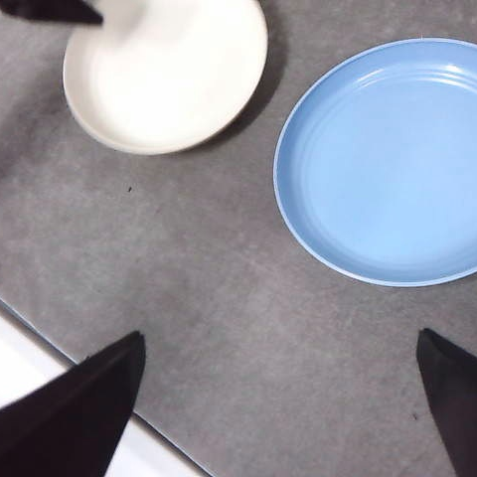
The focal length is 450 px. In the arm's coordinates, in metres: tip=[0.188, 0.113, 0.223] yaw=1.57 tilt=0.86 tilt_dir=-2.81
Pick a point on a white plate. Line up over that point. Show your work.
White plate: at (159, 79)
Spot straight below the gripper: (388, 403)
Gap right in the image ~ -0.193 m
Gap up in the image ~ 0.307 m
Image right, in the arm's axes = (cos(yaw), sin(yaw)) = (cos(1.57), sin(1.57)) = (0.001, 1.000)
Image up, in the arm's axes = (-sin(yaw), cos(yaw)) = (-1.000, 0.001)
Move = gap right * image right + gap up * image up = -0.193 * (0.001, 1.000) + 0.307 * (-1.000, 0.001) = (-0.307, -0.193) m
Target = tip + move = (0.188, 0.113) + (-0.307, -0.193) = (-0.119, -0.080) m
Distance to move = sqrt((-0.307)**2 + (-0.193)**2) = 0.363 m
Already lined up (within 0.02 m)? 0.363 >= 0.02, so no
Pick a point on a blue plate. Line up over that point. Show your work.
Blue plate: at (417, 168)
Spot straight below the gripper: (388, 403)
Gap right in the image ~ 0.039 m
Gap up in the image ~ 0.165 m
Image right, in the arm's axes = (cos(yaw), sin(yaw)) = (cos(1.57), sin(1.57)) = (0.001, 1.000)
Image up, in the arm's axes = (-sin(yaw), cos(yaw)) = (-1.000, 0.001)
Move = gap right * image right + gap up * image up = 0.039 * (0.001, 1.000) + 0.165 * (-1.000, 0.001) = (-0.165, 0.039) m
Target = tip + move = (0.188, 0.113) + (-0.165, 0.039) = (0.023, 0.152) m
Distance to move = sqrt((-0.165)**2 + 0.039**2) = 0.170 m
Already lined up (within 0.02 m)? 0.170 >= 0.02, so no
